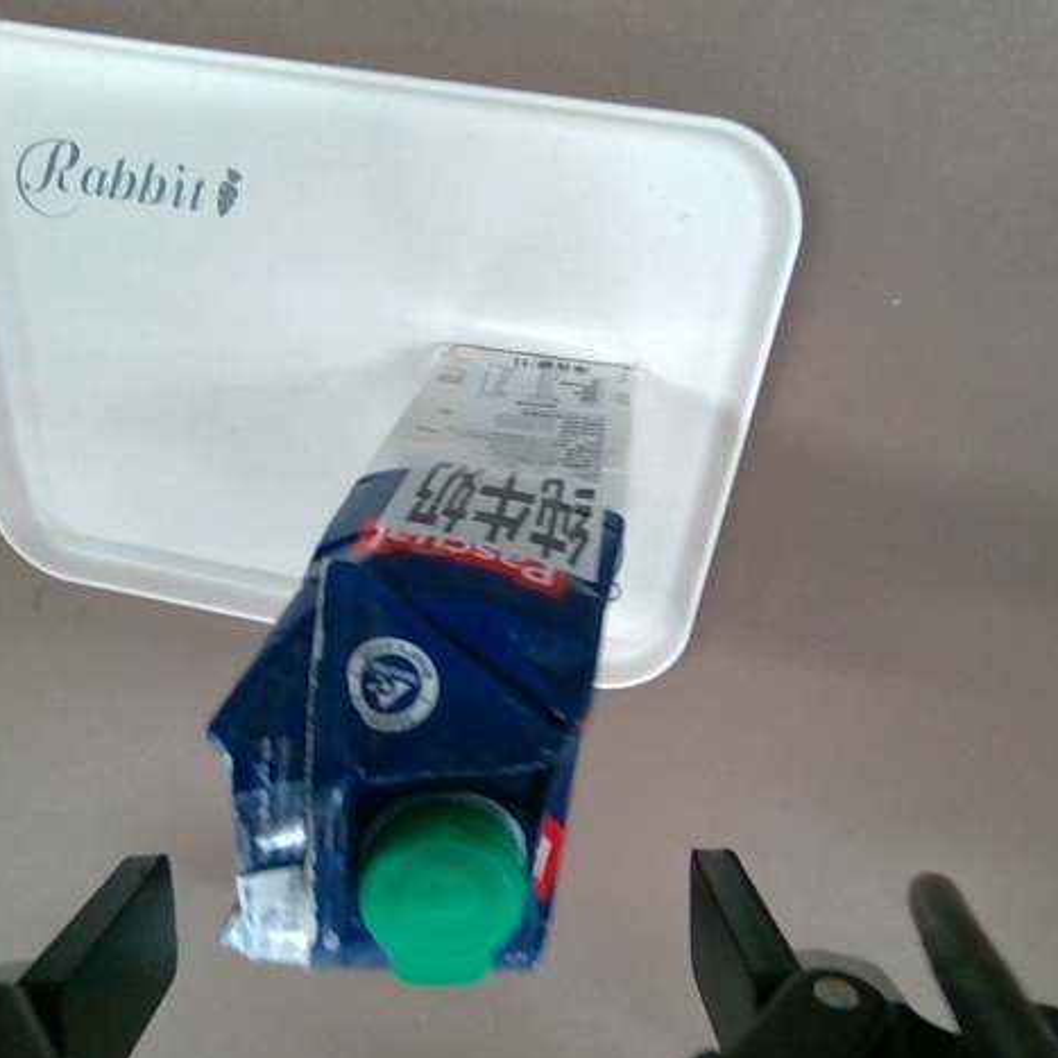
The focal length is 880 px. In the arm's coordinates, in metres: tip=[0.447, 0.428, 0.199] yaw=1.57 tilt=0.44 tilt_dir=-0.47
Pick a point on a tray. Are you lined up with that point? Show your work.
Tray: at (214, 340)
Spot straight below the gripper: (432, 866)
Offset right in the image ≈ -0.137 m
Offset up in the image ≈ 0.039 m
Image right, in the arm's axes = (cos(yaw), sin(yaw)) = (cos(1.57), sin(1.57)) = (0.001, 1.000)
Image up, in the arm's axes = (-sin(yaw), cos(yaw)) = (-1.000, 0.001)
Move = offset right × image right + offset up × image up = -0.137 × (0.001, 1.000) + 0.039 × (-1.000, 0.001) = (-0.039, -0.137) m
Target = tip + move = (0.447, 0.428) + (-0.039, -0.137) = (0.408, 0.291) m
Distance to move = √((-0.039)² + (-0.137)²) = 0.142 m
Lined up (within 0.02 m)? 0.142 ≥ 0.02, so no
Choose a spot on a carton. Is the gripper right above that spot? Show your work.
Carton: at (463, 658)
Spot straight below the gripper: (432, 866)
Offset right in the image ≈ 0.001 m
Offset up in the image ≈ 0.031 m
Image right, in the arm's axes = (cos(yaw), sin(yaw)) = (cos(1.57), sin(1.57)) = (0.001, 1.000)
Image up, in the arm's axes = (-sin(yaw), cos(yaw)) = (-1.000, 0.001)
Move = offset right × image right + offset up × image up = 0.001 × (0.001, 1.000) + 0.031 × (-1.000, 0.001) = (-0.031, 0.001) m
Target = tip + move = (0.447, 0.428) + (-0.031, 0.001) = (0.416, 0.429) m
Distance to move = √((-0.031)² + 0.001²) = 0.031 m
Lined up (within 0.02 m)? 0.031 ≥ 0.02, so no
